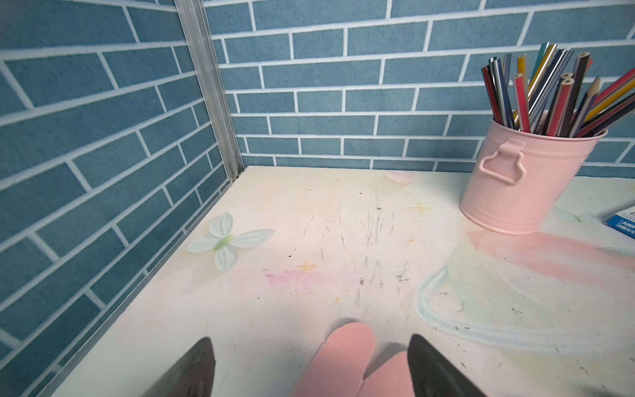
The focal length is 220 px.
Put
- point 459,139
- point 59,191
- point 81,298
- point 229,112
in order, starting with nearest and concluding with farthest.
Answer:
point 59,191 → point 81,298 → point 459,139 → point 229,112

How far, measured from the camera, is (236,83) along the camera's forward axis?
1.468ft

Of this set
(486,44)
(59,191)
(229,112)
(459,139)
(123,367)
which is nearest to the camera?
(123,367)

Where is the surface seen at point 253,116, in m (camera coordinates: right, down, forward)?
(-0.120, -0.201, 0.479)

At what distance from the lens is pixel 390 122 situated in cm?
42.7

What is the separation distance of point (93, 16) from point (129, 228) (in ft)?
0.767

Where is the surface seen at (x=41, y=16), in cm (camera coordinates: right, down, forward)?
(-25.3, -18.0, 21.3)

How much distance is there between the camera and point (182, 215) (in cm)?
40.3

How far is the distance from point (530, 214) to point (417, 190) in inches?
5.64

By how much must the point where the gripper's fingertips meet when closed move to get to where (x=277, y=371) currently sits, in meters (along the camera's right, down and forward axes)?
(-0.026, 0.071, 0.095)

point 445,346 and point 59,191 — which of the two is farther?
point 59,191

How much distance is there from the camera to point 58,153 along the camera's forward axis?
23.0 cm

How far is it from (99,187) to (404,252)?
0.380 m

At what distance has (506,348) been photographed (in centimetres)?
19.0

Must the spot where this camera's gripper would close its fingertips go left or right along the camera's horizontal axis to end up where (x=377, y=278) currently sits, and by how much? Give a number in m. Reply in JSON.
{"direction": "right", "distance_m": 0.078}

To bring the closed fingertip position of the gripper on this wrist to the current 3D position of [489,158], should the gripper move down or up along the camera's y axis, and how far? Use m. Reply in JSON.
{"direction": "up", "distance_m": 0.115}

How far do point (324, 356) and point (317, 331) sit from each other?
0.072ft

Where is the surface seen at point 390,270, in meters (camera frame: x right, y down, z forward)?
(0.094, 0.059, 0.259)

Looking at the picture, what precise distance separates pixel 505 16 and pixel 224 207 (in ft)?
1.627

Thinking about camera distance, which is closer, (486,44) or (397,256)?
(397,256)

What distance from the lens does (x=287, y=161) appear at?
0.522 meters

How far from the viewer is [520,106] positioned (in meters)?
0.220

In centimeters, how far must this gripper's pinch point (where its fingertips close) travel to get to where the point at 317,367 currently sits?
11.7

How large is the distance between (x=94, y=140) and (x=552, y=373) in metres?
0.494

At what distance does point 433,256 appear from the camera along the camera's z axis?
27.0cm

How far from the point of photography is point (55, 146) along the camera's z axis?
0.227 metres
